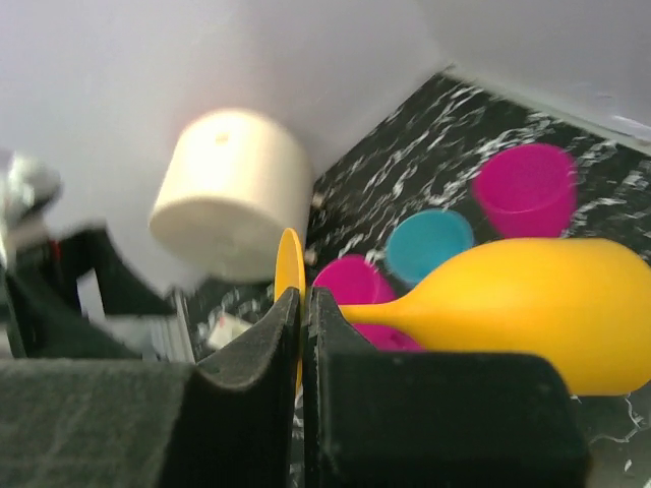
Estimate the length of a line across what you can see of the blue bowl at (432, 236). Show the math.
Actual size ≈ 8.9 cm
Opposite edges: (387, 268), (463, 216)
Apparent size = √((463 - 387)² + (268 - 216)²) = 92 px
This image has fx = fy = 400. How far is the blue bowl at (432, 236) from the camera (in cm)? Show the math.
Depth = focal length · actual size / apparent size = 400 · 8.9 / 92 = 38.7 cm
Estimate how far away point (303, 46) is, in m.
0.694
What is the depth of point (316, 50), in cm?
70.7
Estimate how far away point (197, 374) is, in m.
0.037
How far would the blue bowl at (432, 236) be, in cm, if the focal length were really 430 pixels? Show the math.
Depth = focal length · actual size / apparent size = 430 · 8.9 / 92 = 41.6 cm
